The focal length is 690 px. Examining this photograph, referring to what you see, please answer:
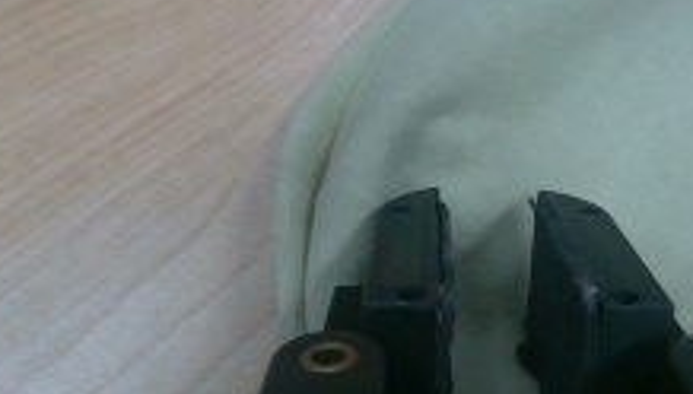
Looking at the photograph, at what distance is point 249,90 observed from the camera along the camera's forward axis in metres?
0.13

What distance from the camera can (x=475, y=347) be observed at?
94mm

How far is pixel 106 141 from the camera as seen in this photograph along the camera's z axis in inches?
5.02

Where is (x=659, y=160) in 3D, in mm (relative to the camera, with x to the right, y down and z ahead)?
(49, -6, 103)

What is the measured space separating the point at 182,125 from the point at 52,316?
3.9 centimetres

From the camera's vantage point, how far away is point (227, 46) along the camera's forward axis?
134 millimetres

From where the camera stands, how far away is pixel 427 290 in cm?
7.4

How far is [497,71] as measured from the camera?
0.347 feet

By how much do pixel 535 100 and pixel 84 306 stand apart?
80mm

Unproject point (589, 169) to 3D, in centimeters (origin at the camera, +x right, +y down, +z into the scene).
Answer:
(3.7, -0.4, 10.2)

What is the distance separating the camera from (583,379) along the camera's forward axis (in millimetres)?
71

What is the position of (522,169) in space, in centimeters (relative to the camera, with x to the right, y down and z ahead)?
(2.7, -0.4, 10.3)

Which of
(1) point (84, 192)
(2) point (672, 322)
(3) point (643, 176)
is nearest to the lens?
(2) point (672, 322)

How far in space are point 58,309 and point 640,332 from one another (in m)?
0.09

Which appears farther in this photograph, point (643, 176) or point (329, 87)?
point (329, 87)

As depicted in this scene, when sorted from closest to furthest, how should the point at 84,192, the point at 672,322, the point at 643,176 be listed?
1. the point at 672,322
2. the point at 643,176
3. the point at 84,192

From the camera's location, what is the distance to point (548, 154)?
104 mm

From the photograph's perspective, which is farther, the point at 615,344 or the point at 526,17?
the point at 526,17

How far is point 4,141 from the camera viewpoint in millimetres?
128

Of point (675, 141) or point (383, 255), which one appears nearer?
point (383, 255)

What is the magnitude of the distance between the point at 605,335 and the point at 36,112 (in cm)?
10.6

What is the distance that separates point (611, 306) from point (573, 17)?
0.191 ft

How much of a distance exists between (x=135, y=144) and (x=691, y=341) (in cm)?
9.7
